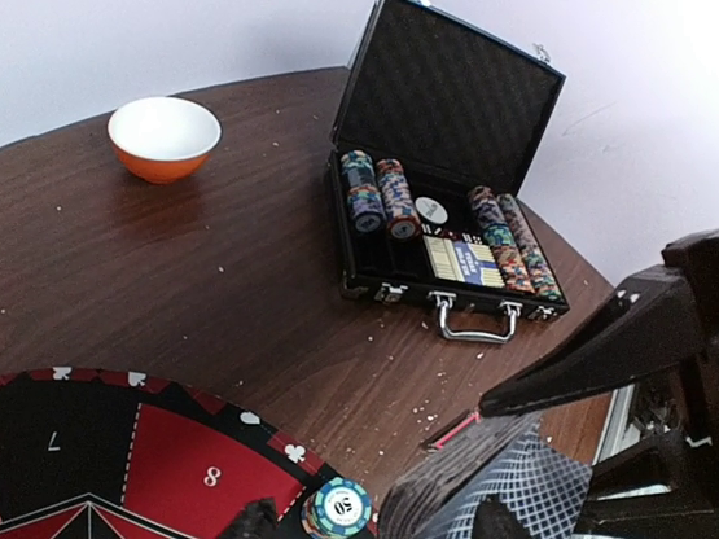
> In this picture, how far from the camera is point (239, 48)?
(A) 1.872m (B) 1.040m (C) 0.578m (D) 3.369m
(C) 0.578m
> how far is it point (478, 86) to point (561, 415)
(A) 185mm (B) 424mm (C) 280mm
(B) 424mm
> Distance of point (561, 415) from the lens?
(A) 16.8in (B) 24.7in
(A) 16.8in
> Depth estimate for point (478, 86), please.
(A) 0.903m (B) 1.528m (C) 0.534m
(C) 0.534m
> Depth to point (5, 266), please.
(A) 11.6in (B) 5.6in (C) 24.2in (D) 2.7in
(A) 11.6in
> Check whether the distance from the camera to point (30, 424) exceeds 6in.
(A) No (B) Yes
(B) Yes
